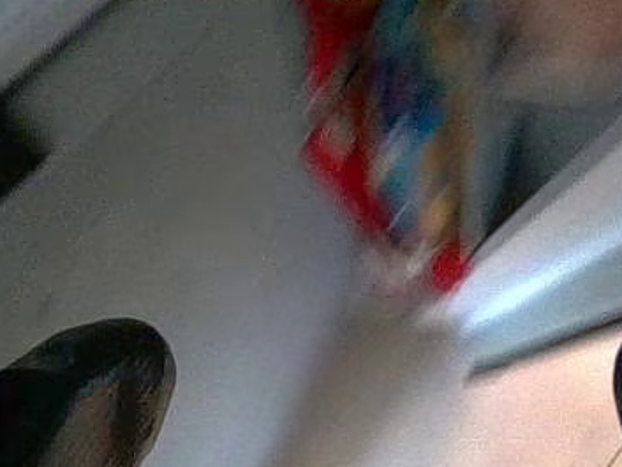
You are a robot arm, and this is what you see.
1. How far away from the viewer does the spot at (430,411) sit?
0.668 m.
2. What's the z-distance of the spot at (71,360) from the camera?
0.080 m.
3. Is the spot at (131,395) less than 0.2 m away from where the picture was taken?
Yes.
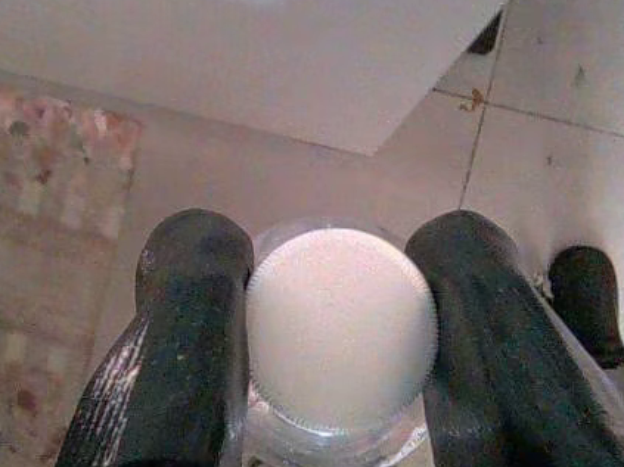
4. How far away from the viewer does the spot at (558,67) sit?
0.670 m.
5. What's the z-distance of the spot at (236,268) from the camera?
0.083 m.
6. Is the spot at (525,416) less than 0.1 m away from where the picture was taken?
Yes.
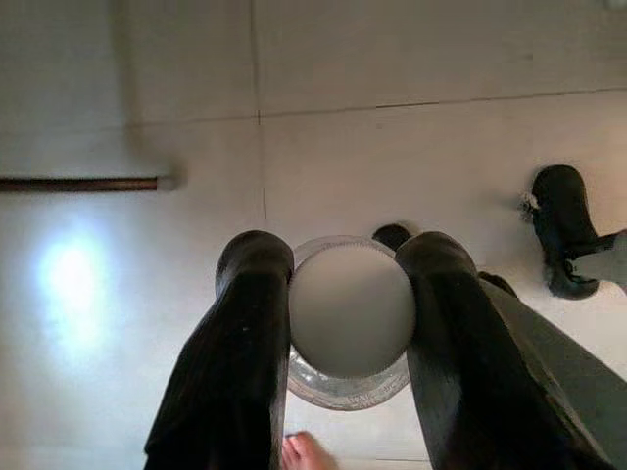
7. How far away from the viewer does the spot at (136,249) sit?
0.686 m.
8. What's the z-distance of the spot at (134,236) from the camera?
0.682 m.
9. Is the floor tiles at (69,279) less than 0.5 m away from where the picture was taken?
No.
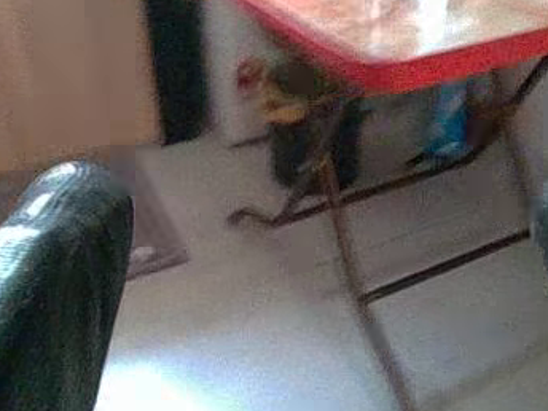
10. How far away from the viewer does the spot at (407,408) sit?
0.977 m.
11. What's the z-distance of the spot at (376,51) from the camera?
0.398 m.
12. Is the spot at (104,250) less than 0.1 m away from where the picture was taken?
Yes.
